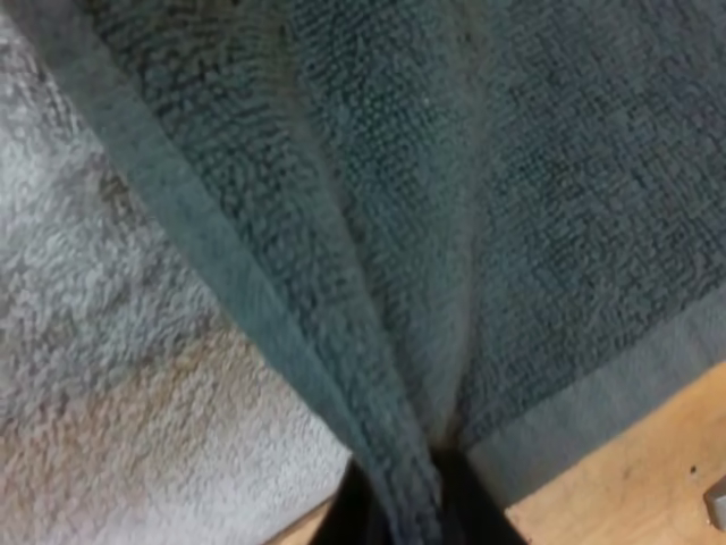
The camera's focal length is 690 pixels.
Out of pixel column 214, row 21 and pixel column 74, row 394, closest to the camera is pixel column 214, row 21.
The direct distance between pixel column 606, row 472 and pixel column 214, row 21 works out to twenty centimetres.
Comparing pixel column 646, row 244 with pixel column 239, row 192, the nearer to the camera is pixel column 239, row 192.
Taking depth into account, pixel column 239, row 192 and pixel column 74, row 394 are eight centimetres apart.
